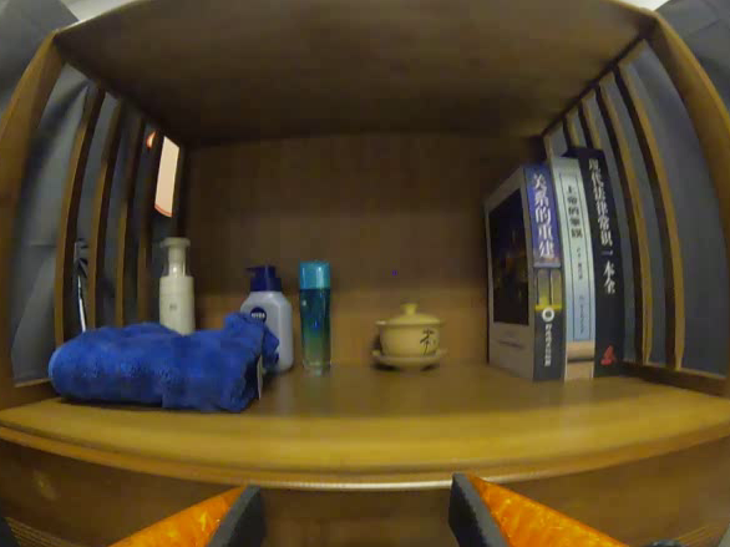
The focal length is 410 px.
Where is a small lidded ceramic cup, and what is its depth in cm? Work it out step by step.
Location: (410, 335)
Opposite edges: (374, 337), (440, 337)
Span in pixels = 440 - 374 = 66 px
Physical span ≈ 7.8 cm
Depth = focal length × physical span / span in pixels = 410 × 7.8 / 66 = 48.5 cm
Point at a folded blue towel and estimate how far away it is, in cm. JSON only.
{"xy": [161, 364], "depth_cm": 26.4}
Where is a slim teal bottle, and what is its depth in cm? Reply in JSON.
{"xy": [314, 315], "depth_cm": 47.9}
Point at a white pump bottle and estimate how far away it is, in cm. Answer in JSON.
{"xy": [177, 287], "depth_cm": 47.3}
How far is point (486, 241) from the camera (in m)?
0.538
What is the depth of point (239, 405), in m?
0.285
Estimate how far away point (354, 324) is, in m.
0.554
